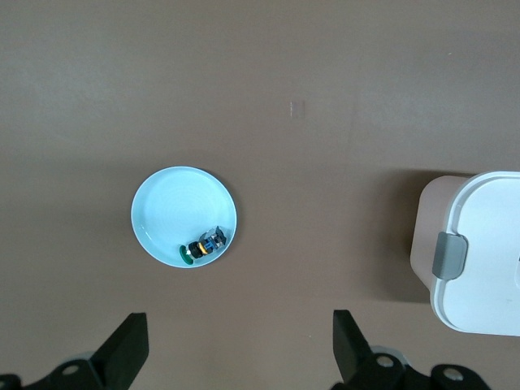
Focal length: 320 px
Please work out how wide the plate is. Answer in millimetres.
189
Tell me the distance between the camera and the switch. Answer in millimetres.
553
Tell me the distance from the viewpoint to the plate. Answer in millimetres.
568
